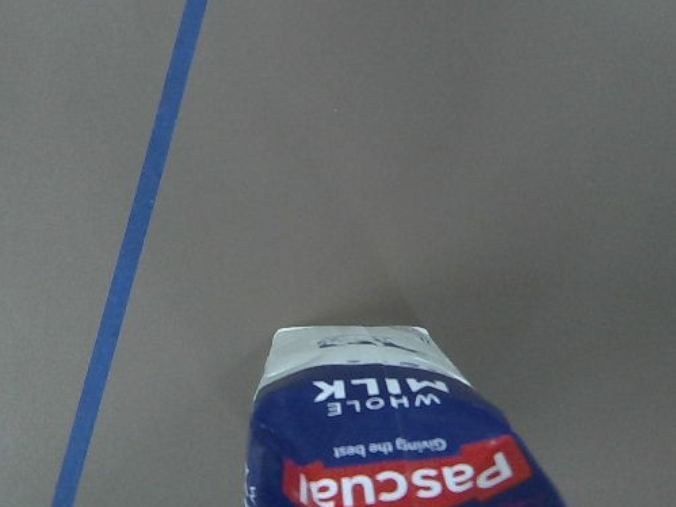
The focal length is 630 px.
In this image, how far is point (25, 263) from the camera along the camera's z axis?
300 millimetres

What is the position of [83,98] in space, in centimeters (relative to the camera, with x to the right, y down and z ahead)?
(-12.3, -7.5, 29.9)

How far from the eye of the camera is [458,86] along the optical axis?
303 millimetres

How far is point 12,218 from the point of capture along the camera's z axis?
0.983 ft

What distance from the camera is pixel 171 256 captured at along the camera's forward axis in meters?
0.302

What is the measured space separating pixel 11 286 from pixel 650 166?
0.314 metres

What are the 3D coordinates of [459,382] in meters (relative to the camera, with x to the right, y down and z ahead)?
(0.034, 0.036, 0.178)

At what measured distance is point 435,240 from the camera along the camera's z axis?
0.305 m

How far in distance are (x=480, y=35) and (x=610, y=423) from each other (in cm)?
19.6

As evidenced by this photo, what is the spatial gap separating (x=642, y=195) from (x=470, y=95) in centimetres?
9.5

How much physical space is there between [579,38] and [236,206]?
18.3 centimetres

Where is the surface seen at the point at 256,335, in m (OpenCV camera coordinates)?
(-0.039, 0.040, 0.304)

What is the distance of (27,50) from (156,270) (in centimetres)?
12.3

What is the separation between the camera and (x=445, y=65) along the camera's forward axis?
303 millimetres

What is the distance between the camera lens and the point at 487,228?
12.03 inches

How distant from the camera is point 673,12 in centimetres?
30.5

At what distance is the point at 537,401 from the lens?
0.308 meters

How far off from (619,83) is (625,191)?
5.2 cm
